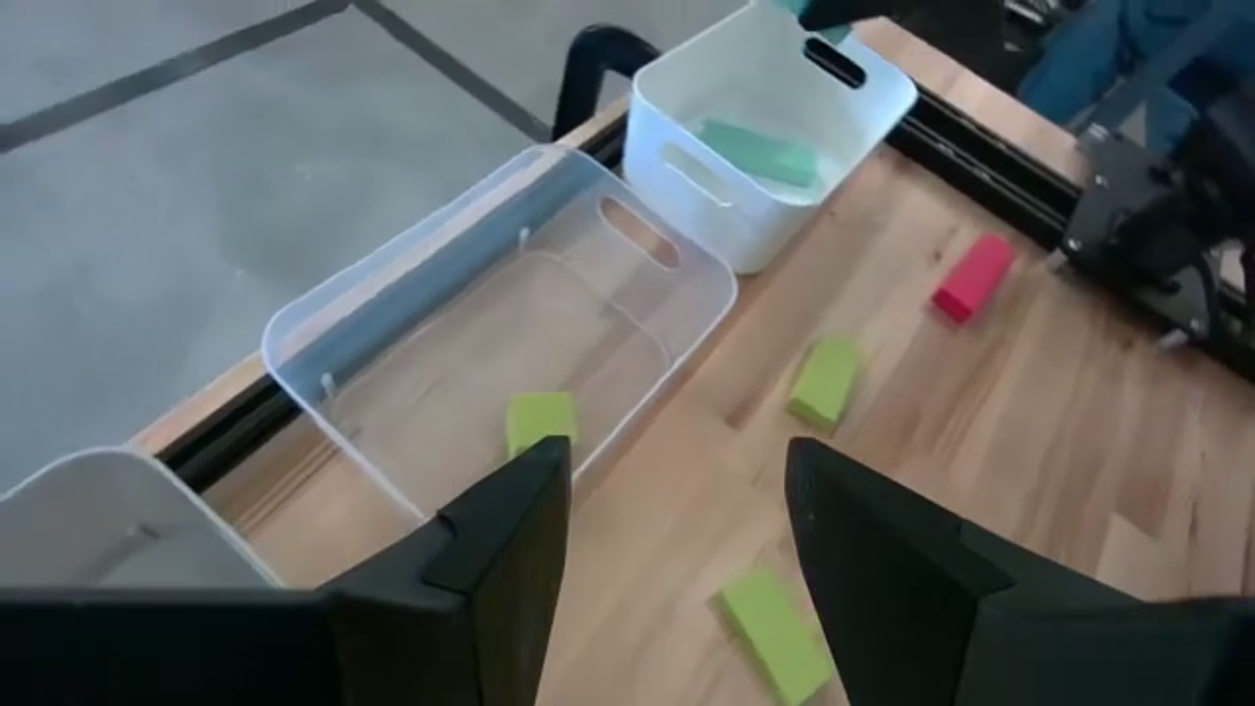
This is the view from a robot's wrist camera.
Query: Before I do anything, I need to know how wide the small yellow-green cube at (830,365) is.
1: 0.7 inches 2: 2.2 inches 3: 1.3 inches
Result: 3: 1.3 inches
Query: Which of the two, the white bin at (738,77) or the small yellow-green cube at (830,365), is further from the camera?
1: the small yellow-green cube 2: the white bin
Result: 2: the white bin
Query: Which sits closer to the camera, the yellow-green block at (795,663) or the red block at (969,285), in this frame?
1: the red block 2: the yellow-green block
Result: 2: the yellow-green block
